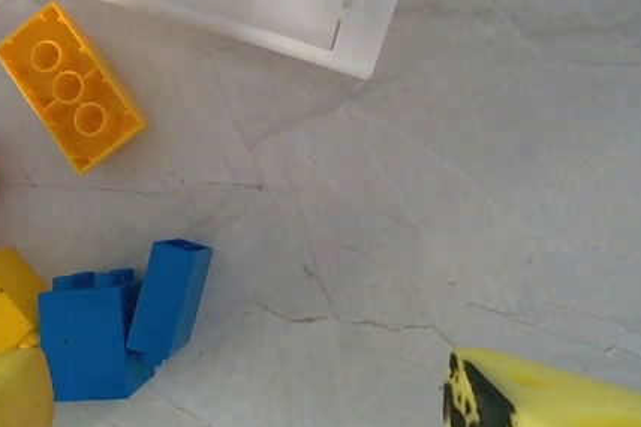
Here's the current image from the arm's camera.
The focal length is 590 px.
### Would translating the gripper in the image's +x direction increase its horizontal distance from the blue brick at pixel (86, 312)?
yes

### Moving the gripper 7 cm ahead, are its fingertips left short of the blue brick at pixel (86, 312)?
yes

